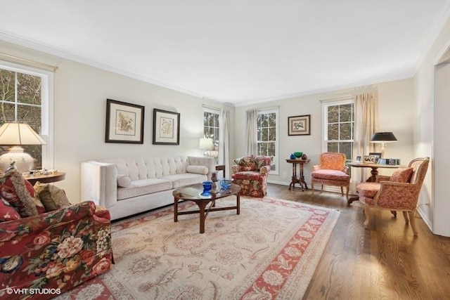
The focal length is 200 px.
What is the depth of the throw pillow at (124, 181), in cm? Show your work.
Opposite edges: (116, 181), (131, 181)
Physical size: about 20.4 cm
Apparent size = 131 - 116 = 15 px
Distance = focal length * physical size / apparent size = 200 * 20.4 / 15 = 272.0 cm
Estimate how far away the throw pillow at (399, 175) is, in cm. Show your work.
Opposite edges: (390, 176), (411, 176)
Physical size: about 27.3 cm
Apparent size = 411 - 390 = 21 px
Distance = focal length * physical size / apparent size = 200 * 27.3 / 21 = 260.0 cm
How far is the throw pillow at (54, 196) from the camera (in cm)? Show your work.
Opposite edges: (37, 181), (51, 210)
Physical size: about 25.8 cm
Apparent size = sqrt((51 - 37)^2 + (210 - 181)^2) = 32 px
Distance = focal length * physical size / apparent size = 200 * 25.8 / 32 = 161.2 cm
